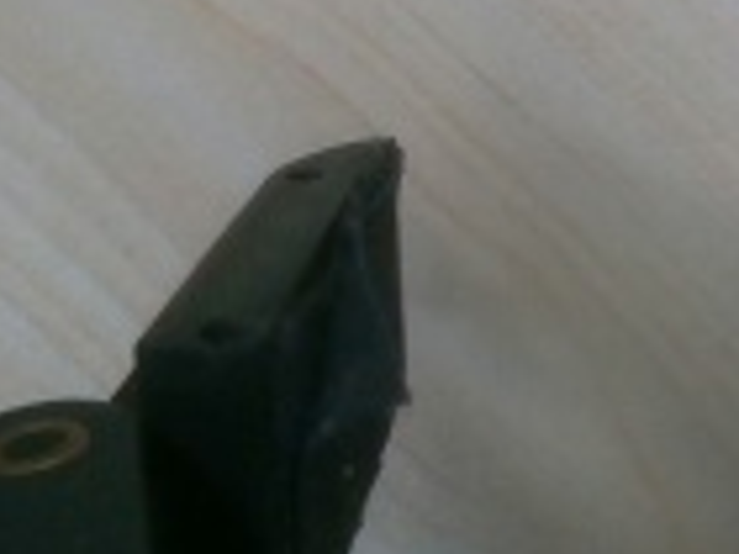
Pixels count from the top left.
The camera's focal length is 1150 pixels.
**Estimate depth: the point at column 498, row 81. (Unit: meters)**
0.122 meters.

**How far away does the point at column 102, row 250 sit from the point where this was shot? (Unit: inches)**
5.4 inches.

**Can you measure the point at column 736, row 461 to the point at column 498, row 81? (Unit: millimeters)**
48 millimeters.

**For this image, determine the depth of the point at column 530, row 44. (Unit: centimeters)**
12.1 centimeters.

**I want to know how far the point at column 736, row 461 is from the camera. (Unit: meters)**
0.121 meters.

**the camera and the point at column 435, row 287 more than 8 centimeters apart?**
Yes.

